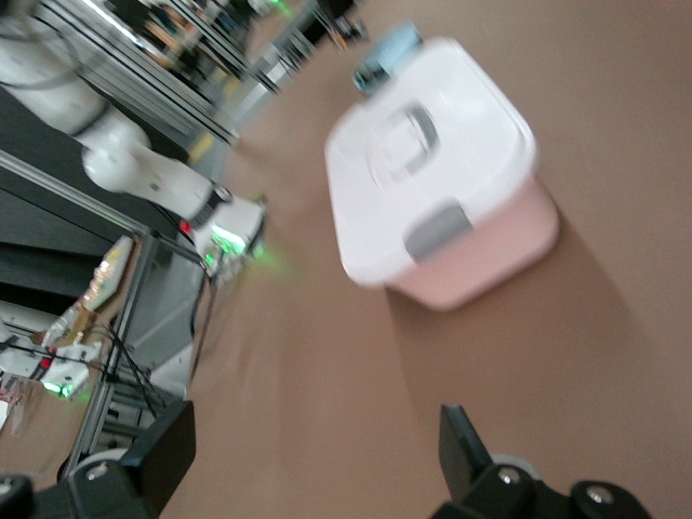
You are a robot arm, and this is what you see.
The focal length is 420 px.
Which object has the greater depth, the spot at pixel (297,81) or the box @ (433,204)? Use a full sentence.

Of the spot at pixel (297,81) and the box @ (433,204), the more remote from the camera is the spot at pixel (297,81).

The spot at pixel (518,189) and the spot at pixel (345,403): which is further from the camera? Use a full sentence.

Of the spot at pixel (518,189) and the spot at pixel (345,403), the one with the larger depth is the spot at pixel (345,403).

How far do you reckon the spot at pixel (452,215) is from the box @ (433,204)? Use centimeters. Use a full sentence.

Going straight from the spot at pixel (452,215) to the box @ (433,204) covers 3 centimetres.

